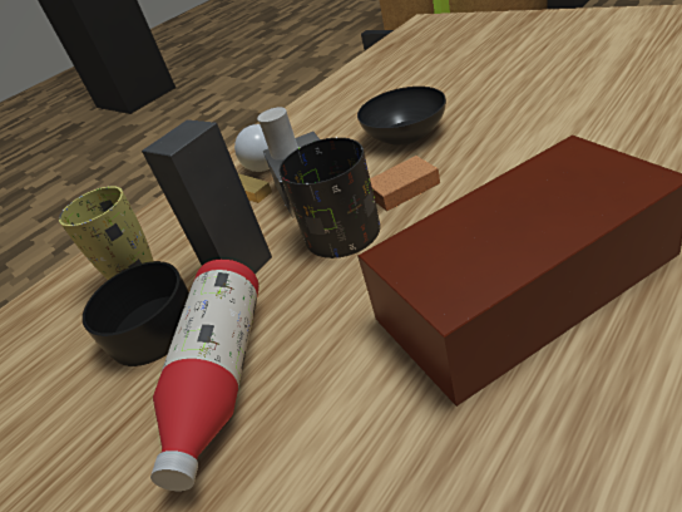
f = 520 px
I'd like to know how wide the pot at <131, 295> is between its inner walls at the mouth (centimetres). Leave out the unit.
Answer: 9.4
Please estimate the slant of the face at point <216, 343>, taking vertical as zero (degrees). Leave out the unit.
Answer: 50
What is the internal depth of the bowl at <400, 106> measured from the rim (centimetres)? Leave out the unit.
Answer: 4.0
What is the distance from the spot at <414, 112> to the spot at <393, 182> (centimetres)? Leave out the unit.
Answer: 19.1
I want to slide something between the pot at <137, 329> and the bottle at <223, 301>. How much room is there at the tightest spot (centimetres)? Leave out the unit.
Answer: 1.0
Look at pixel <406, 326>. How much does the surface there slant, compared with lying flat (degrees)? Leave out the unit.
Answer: 90
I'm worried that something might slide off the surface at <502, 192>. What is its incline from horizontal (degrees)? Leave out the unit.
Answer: 0
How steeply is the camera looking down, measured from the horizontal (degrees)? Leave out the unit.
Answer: 39
